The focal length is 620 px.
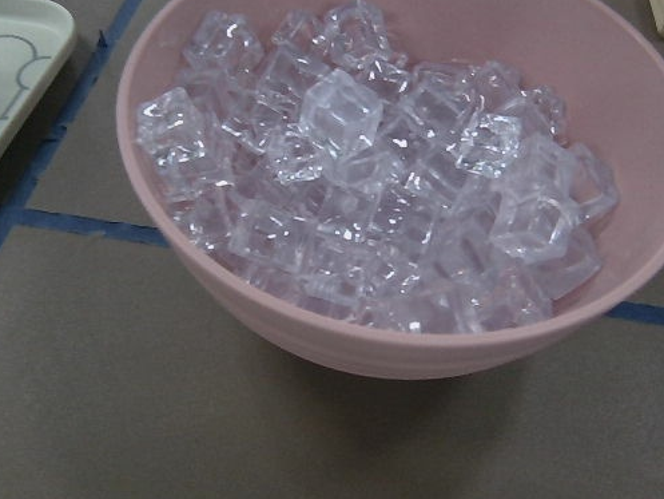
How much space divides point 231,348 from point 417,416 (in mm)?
82

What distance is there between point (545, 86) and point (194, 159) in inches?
6.46

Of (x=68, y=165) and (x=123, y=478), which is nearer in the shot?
(x=123, y=478)

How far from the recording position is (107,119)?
13.21 inches

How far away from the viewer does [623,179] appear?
0.24 meters

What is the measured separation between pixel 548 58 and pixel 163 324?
0.21 metres

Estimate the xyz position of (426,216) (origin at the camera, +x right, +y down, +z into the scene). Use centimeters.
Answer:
(3.7, -1.3, 23.9)

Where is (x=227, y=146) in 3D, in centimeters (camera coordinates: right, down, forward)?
(-4.0, -3.9, 23.9)

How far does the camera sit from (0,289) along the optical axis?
27.5 centimetres

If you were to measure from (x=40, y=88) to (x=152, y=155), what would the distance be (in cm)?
16.1

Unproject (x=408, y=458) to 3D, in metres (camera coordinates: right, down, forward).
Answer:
(0.030, 0.081, 0.240)

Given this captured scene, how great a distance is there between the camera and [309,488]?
0.763 feet

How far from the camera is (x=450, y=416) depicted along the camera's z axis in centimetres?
25.0

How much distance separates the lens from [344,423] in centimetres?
24.7

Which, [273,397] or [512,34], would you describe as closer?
[273,397]

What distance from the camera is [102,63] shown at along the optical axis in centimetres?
36.0

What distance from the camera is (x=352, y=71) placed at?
10.64 inches

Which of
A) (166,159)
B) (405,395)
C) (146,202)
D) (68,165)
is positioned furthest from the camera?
(68,165)

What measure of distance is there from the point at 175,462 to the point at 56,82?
0.23 m

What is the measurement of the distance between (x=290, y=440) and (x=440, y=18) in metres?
0.20

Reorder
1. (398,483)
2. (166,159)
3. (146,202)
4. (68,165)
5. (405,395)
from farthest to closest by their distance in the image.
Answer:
1. (68,165)
2. (405,395)
3. (398,483)
4. (166,159)
5. (146,202)

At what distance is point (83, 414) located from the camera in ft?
0.81
